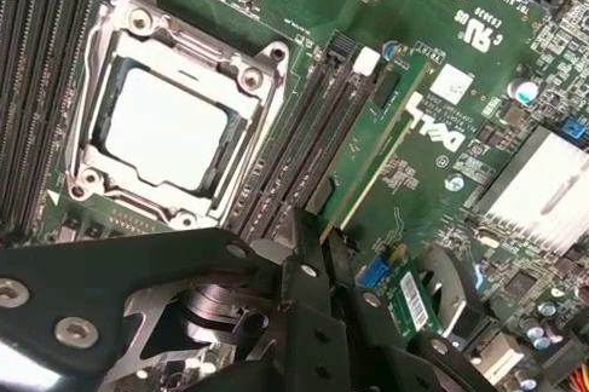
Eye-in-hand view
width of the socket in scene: 77mm
